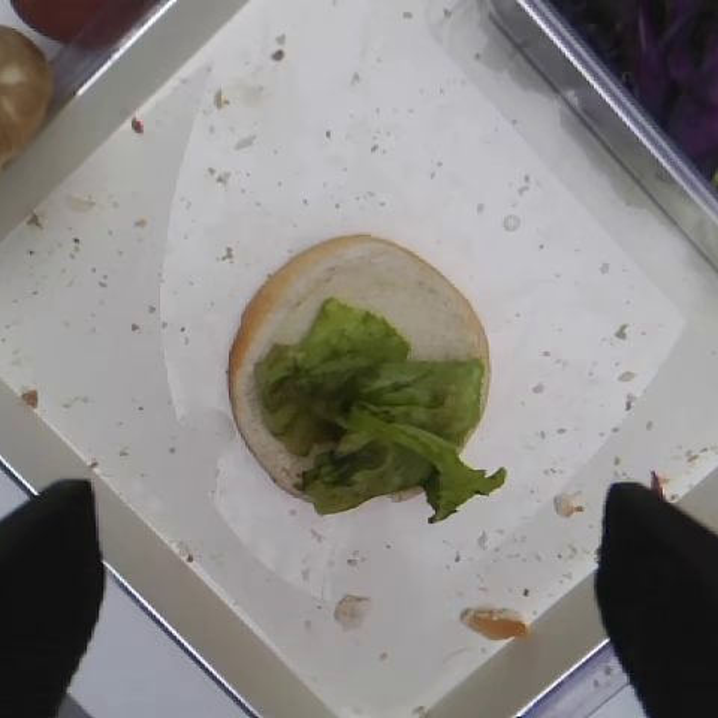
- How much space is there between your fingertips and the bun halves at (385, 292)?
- 137 millimeters
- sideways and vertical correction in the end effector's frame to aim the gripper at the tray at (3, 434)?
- left 117 millimeters, down 48 millimeters
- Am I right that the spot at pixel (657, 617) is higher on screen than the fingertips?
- no
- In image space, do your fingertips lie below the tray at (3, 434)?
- yes
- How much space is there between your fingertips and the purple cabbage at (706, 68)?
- 201 millimeters
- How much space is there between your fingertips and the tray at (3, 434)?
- 176 millimeters
